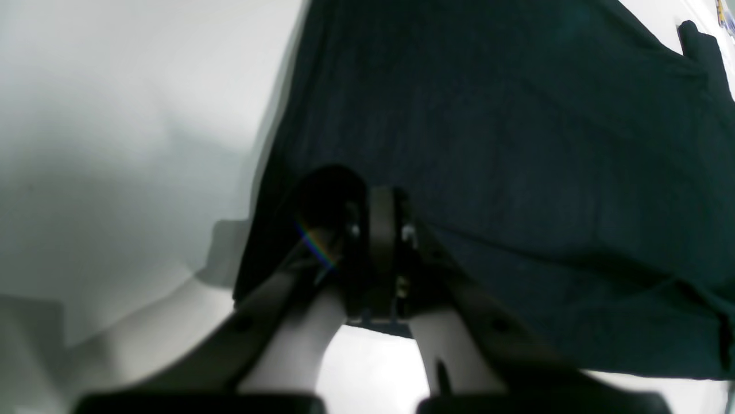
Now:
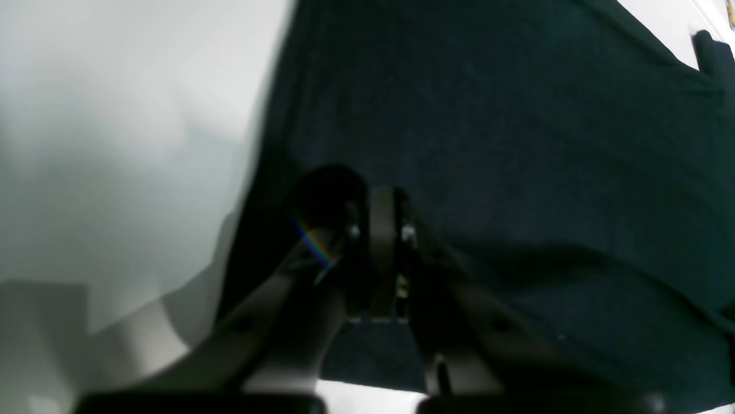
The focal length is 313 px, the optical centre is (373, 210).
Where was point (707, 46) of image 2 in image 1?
[692, 36]
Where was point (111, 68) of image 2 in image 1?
out of view
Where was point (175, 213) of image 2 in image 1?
[206, 131]
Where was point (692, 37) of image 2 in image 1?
[678, 27]
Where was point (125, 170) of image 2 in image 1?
[162, 87]
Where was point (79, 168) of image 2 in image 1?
[121, 81]
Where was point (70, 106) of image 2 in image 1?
[116, 25]
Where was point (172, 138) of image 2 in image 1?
[205, 62]
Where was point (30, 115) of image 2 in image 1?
[79, 29]
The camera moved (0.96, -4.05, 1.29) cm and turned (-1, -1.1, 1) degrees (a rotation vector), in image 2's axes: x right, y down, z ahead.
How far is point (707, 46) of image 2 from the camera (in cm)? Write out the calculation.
Same point in image 1: (692, 36)
Lens distortion: too large to triangulate
Depth ≈ 40.2 cm
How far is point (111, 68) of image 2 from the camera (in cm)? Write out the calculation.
Same point in image 1: out of view, so can't triangulate
Depth ≈ 13.0 cm
